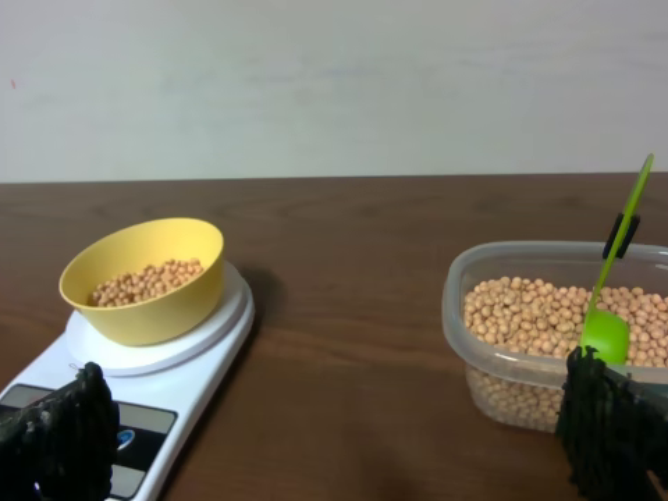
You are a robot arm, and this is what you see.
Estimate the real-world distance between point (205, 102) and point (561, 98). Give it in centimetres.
45.4 centimeters
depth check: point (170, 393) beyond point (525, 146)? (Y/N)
N
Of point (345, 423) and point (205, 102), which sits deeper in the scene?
Point (205, 102)
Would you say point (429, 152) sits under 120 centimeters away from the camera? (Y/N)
Y
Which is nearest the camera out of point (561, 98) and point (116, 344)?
Point (116, 344)
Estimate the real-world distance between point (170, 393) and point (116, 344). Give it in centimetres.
5.8 centimeters
